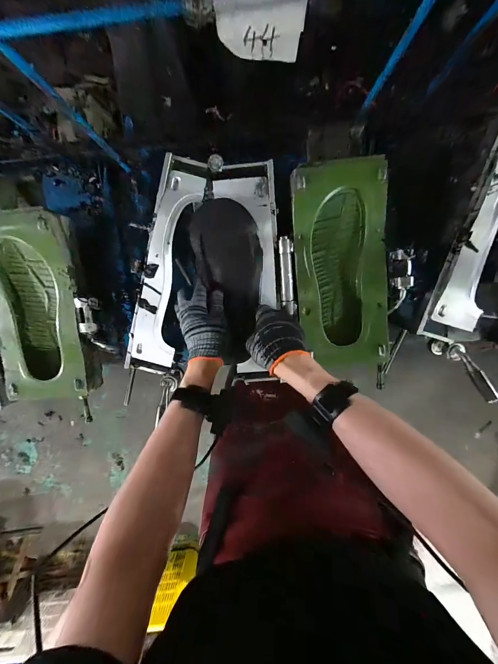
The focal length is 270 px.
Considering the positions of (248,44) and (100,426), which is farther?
(100,426)

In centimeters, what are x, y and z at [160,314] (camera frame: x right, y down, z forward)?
(-17.2, -3.5, 53.7)

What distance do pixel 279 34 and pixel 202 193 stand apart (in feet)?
0.780

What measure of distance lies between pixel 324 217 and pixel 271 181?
12.2 centimetres

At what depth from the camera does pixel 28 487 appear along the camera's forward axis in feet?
5.491

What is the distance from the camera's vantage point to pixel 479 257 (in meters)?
0.489

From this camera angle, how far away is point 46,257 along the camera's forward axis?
523 mm

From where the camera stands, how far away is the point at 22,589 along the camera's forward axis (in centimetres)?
157.8

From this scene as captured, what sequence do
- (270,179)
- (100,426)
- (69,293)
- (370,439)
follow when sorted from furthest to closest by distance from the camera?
1. (100,426)
2. (69,293)
3. (270,179)
4. (370,439)

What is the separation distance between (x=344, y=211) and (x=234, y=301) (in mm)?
273

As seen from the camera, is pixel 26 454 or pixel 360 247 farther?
pixel 26 454

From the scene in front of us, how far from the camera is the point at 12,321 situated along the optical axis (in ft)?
1.875

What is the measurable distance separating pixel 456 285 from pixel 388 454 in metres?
0.361

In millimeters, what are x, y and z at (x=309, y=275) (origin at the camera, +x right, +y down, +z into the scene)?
(114, -108, 522)

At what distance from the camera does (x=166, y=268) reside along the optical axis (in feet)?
1.695

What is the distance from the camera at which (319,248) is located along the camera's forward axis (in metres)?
0.546

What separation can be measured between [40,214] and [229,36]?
42.0 cm

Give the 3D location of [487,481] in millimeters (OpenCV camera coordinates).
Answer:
(1377, 866, 1587)

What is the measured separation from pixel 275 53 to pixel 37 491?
90.42 inches

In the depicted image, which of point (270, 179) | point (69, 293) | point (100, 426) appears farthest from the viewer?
point (100, 426)

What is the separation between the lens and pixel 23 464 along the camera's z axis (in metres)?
1.589

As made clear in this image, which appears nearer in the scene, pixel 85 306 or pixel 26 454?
pixel 85 306

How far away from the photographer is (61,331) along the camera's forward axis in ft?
1.842
